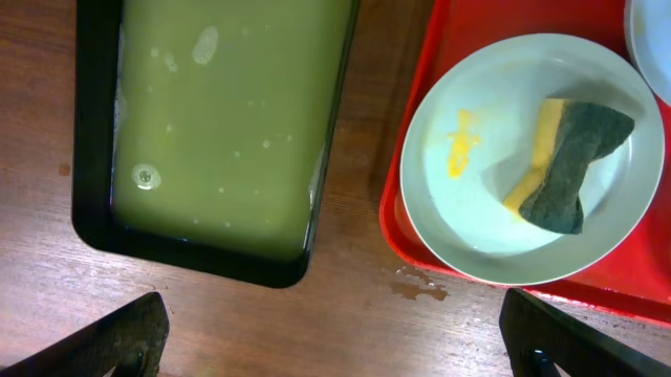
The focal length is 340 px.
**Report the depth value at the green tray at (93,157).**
around 26.4 cm

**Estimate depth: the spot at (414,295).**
around 30.0 cm

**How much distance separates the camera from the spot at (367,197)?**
around 28.3 cm

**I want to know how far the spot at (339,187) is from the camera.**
around 28.3 cm

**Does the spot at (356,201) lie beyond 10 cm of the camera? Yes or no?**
yes

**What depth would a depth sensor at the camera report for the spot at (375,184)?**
around 28.1 cm

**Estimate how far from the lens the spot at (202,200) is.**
around 28.8 cm

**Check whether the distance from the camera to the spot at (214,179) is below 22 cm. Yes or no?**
no

